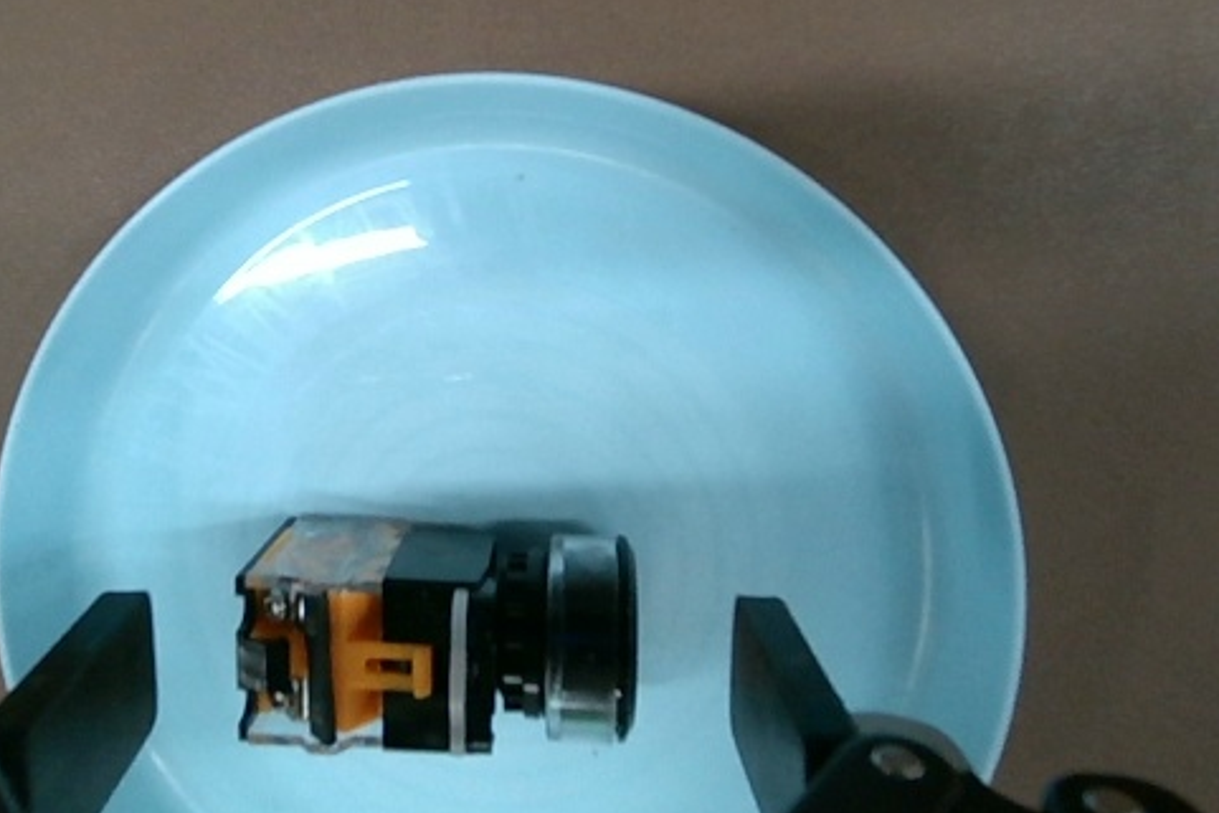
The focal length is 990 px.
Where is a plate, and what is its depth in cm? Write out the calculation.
Position in the image: (459, 295)
Opposite edges: (1, 474), (1007, 474)
Apparent span = 1007 - 1 = 1006 px
True span ≈ 17.7 cm
Depth = focal length * true span / apparent span = 990 * 17.7 / 1006 = 17.4 cm
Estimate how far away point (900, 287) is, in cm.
16.5
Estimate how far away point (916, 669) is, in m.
0.18
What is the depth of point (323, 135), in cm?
17.4
